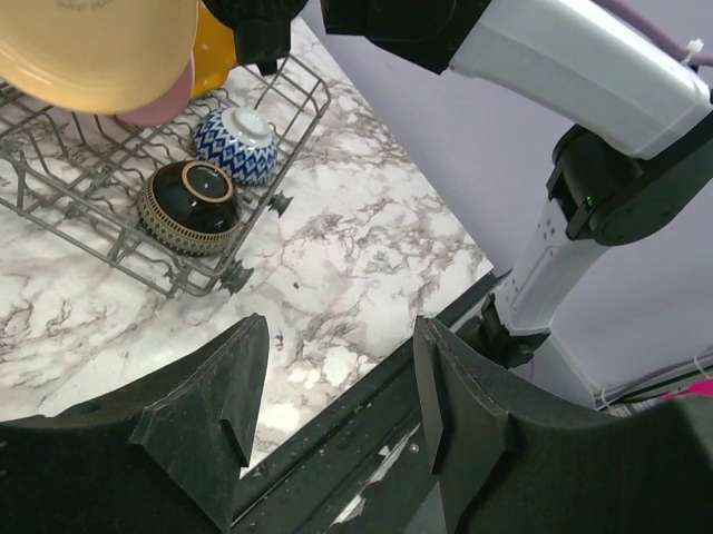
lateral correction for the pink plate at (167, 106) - Left.
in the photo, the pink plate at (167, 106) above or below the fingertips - Above.
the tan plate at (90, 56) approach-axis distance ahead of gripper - 293 millimeters.
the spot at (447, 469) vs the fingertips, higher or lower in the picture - Lower.
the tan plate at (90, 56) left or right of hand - Left.
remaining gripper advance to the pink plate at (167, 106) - 369 millimeters.
